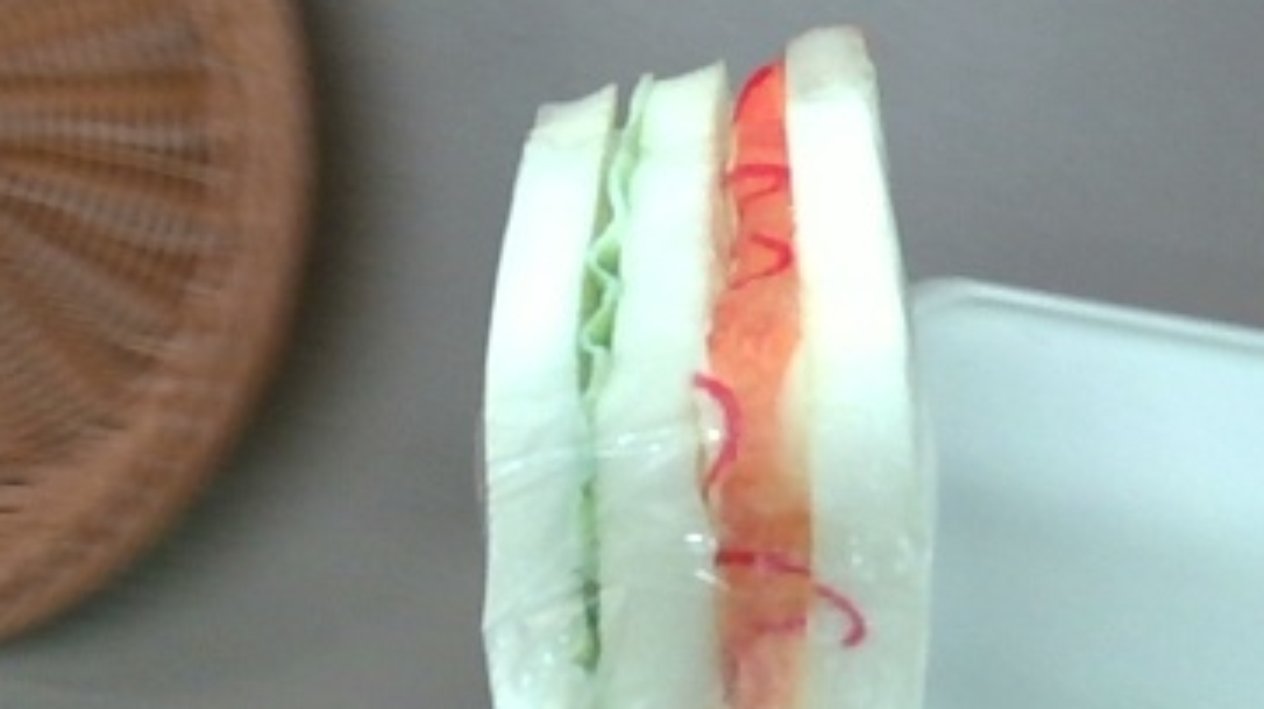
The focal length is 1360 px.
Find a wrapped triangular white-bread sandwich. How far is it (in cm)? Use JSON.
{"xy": [707, 616], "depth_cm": 13.7}
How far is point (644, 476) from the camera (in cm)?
14.5
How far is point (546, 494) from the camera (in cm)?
14.6
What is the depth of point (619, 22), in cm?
38.1
